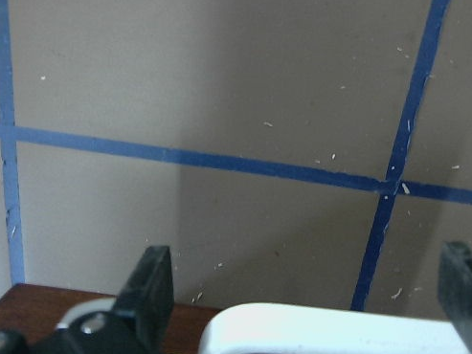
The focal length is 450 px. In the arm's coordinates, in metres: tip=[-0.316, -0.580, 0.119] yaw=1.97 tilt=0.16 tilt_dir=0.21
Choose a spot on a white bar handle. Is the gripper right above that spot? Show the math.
White bar handle: at (342, 329)
Where the gripper would land: (302, 135)
Gap right in the picture ≈ 0.013 m
Gap up in the picture ≈ -0.026 m
Picture right, in the arm's axes = (cos(yaw), sin(yaw)) = (cos(1.97), sin(1.97)) = (-0.389, 0.921)
Picture up, in the arm's axes = (-sin(yaw), cos(yaw)) = (-0.921, -0.389)
Move = gap right * picture right + gap up * picture up = 0.013 * (-0.389, 0.921) + (-0.026) * (-0.921, -0.389) = (0.019, 0.022) m
Target = tip + move = (-0.316, -0.580) + (0.019, 0.022) = (-0.297, -0.558) m
Length of the move = sqrt(0.019^2 + 0.022^2) = 0.029 m
Lined up (within 0.02 m)? 0.029 >= 0.02, so no
